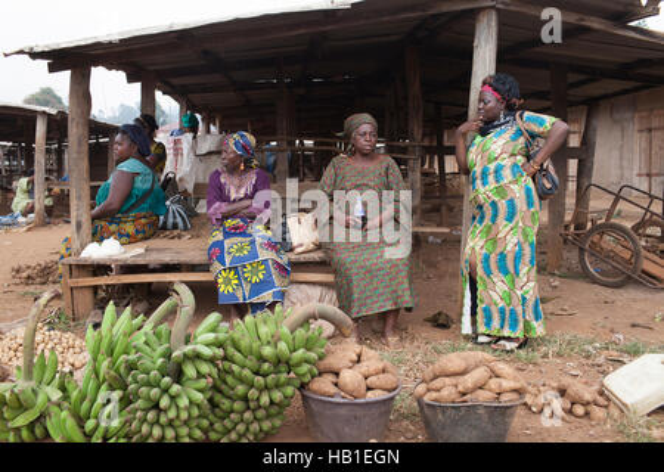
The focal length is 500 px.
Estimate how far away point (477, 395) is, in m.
2.143
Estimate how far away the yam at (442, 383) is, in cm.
224.0
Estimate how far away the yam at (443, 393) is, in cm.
217.0
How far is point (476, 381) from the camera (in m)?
2.170
